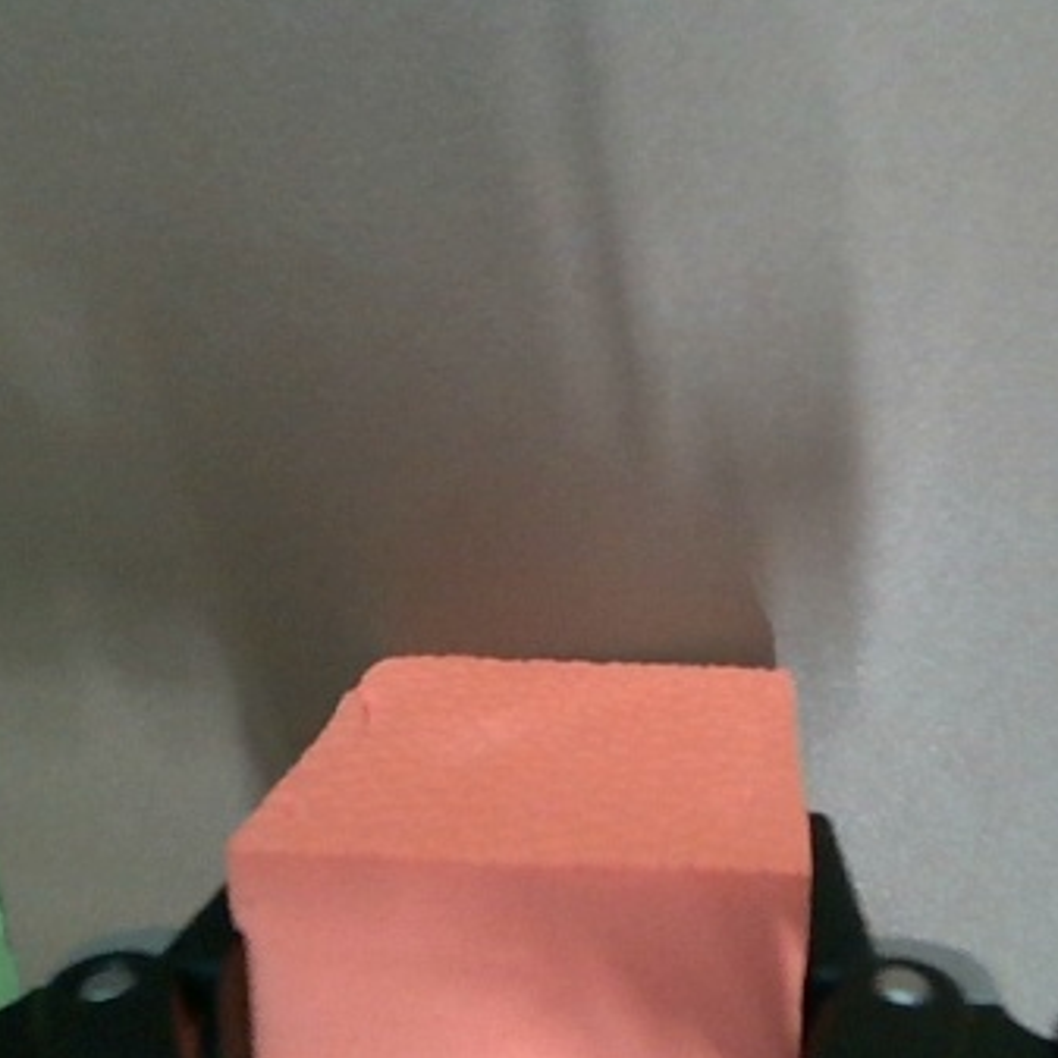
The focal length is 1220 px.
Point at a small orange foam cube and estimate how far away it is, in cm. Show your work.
Position in the image: (519, 893)
Opposite edges: (240, 924), (805, 924)
Size in the image = 805 - 240 = 565 px
True size ~ 5.7 cm
Depth = focal length * true size / size in the image = 1220 * 5.7 / 565 = 12.3 cm
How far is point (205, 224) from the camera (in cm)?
16.0
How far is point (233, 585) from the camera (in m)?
0.171
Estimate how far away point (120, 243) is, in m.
0.161
